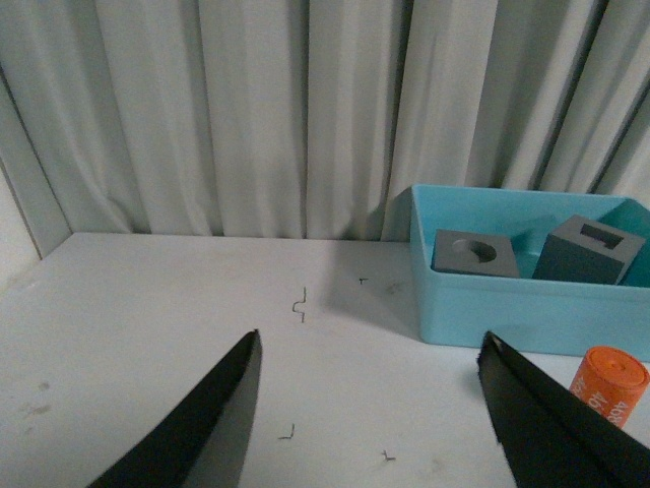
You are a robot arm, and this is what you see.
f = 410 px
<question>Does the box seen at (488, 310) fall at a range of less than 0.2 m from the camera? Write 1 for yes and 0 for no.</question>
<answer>0</answer>
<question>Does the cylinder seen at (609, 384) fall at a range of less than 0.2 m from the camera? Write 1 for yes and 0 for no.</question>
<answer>0</answer>
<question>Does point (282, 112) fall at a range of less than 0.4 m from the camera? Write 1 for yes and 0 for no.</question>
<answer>0</answer>
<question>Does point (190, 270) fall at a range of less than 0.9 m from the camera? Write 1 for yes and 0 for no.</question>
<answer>1</answer>
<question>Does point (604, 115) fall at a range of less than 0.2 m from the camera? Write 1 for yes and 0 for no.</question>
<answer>0</answer>
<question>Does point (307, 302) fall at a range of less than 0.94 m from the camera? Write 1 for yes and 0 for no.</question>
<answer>1</answer>
